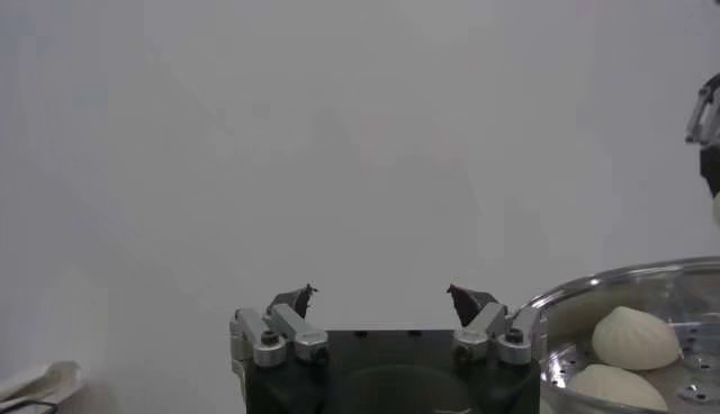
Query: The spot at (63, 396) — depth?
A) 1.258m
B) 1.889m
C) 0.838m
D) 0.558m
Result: D
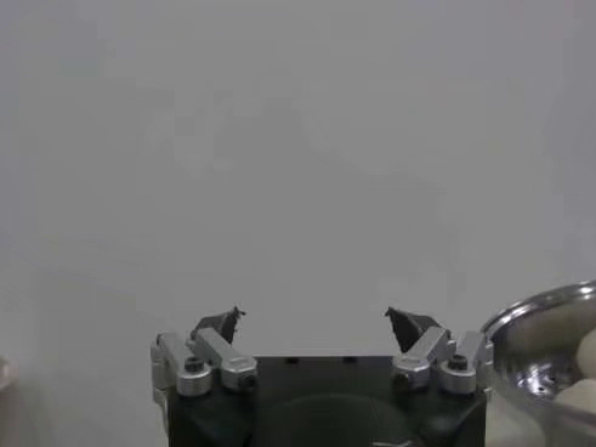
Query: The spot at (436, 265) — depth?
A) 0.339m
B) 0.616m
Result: B
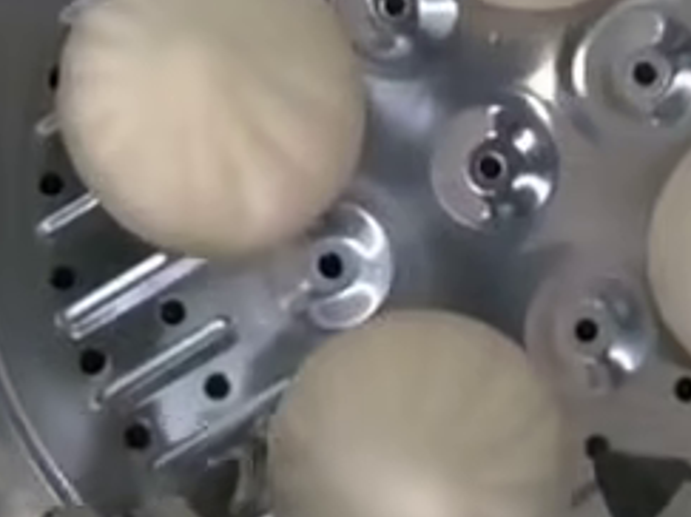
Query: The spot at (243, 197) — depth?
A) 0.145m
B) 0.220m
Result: B
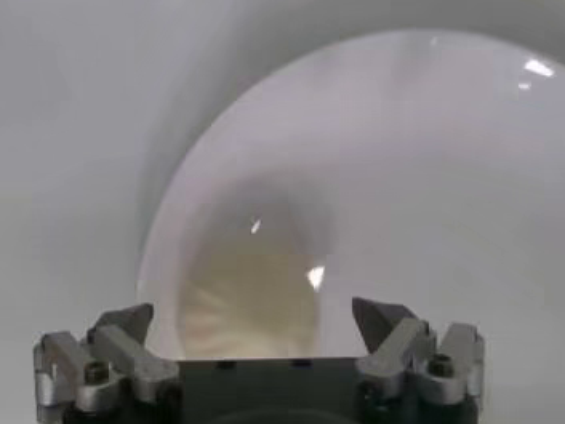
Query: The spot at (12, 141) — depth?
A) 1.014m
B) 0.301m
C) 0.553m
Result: B
